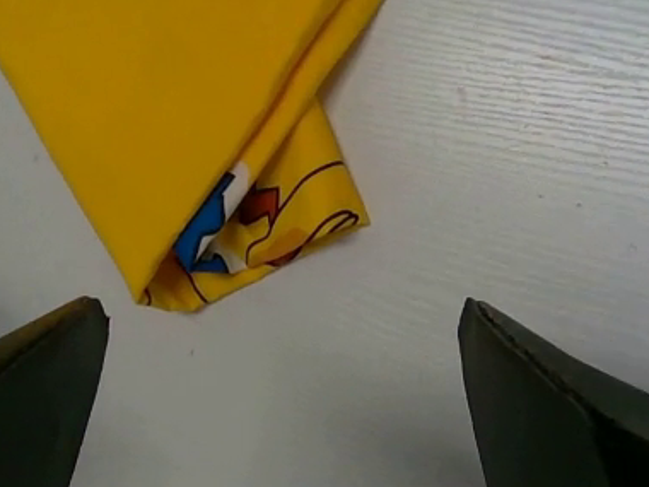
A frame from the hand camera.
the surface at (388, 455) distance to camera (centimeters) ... 27.9
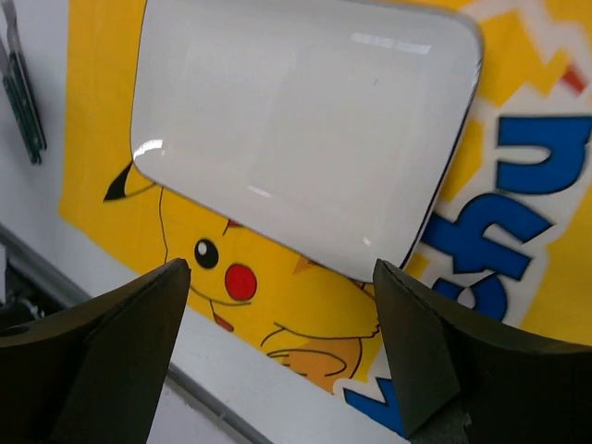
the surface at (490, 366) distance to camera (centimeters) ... 6.2
